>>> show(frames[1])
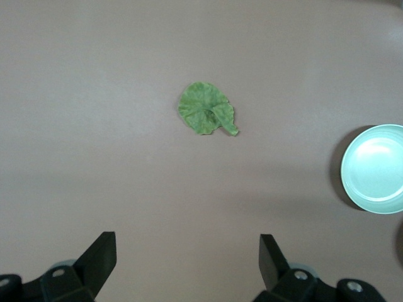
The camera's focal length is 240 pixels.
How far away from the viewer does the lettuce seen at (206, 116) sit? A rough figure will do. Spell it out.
fifty-four centimetres
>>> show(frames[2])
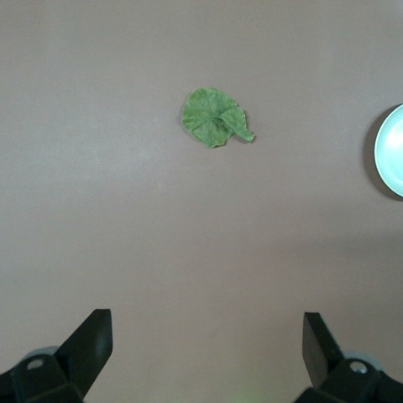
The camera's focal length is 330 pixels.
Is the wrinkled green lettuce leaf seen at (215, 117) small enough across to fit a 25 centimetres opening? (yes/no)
yes
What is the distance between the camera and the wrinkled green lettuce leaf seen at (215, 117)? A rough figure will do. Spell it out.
sixty-three centimetres
